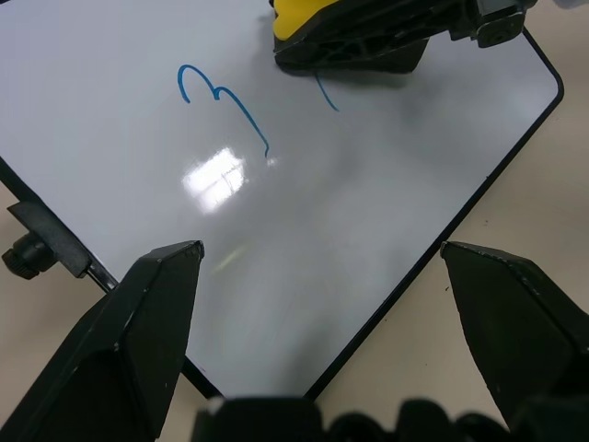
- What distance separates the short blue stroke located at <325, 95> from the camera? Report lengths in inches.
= 7.1
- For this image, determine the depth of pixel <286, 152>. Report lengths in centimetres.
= 16.9
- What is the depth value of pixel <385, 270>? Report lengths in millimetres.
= 176
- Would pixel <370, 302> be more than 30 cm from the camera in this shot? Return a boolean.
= false
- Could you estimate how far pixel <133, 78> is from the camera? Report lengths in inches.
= 5.9
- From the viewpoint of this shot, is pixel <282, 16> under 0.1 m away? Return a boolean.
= false
